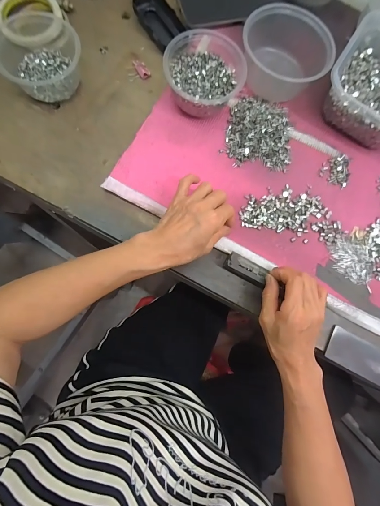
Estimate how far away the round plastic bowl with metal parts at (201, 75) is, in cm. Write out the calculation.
Edges: (203, 28), (203, 118)
Physical size: about 13.4 cm
Size in pixels = 118 - 28 = 90 px
Focal length: about 270 px
Distance from the camera = focal length * physical size / size in pixels = 270 * 13.4 / 90 = 40.2 cm
